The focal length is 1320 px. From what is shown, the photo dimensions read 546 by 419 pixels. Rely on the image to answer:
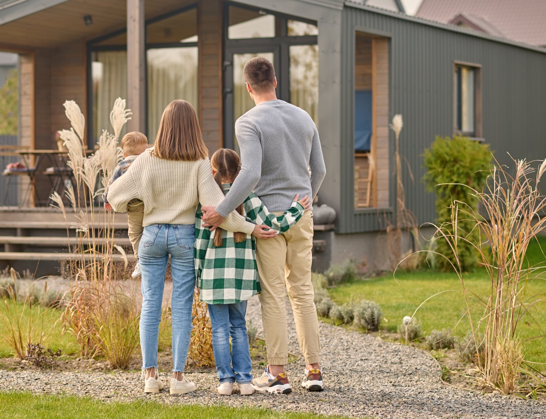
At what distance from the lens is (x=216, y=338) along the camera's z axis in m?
7.24

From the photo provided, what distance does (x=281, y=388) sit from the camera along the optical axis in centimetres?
736

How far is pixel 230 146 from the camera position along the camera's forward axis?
822 inches

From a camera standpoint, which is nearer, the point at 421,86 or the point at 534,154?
the point at 421,86

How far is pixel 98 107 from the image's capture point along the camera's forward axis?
22.2m

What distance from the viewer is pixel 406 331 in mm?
10313

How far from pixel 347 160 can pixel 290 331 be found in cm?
651

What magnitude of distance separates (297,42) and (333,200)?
3.72m

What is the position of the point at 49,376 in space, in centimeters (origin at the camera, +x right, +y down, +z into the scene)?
(-140, 105, 826)

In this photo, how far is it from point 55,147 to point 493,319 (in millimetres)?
15584

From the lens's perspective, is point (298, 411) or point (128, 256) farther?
point (128, 256)

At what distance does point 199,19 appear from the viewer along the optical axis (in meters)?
21.0

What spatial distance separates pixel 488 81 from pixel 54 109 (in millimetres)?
7619

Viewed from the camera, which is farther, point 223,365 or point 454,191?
point 454,191

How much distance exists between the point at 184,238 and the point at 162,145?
1.73ft

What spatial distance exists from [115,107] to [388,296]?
18.7 feet

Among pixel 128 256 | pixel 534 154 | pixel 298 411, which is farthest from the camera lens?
pixel 534 154

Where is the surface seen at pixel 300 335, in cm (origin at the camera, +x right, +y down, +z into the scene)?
(16, 72, 756)

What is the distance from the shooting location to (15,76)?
68.2 m

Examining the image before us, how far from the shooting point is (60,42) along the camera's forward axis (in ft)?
71.9

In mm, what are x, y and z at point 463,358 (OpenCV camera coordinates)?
(1332, 1040, 9188)

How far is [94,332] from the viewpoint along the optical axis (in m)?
9.12

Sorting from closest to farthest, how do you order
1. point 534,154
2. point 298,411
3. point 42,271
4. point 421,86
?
point 298,411 < point 42,271 < point 421,86 < point 534,154
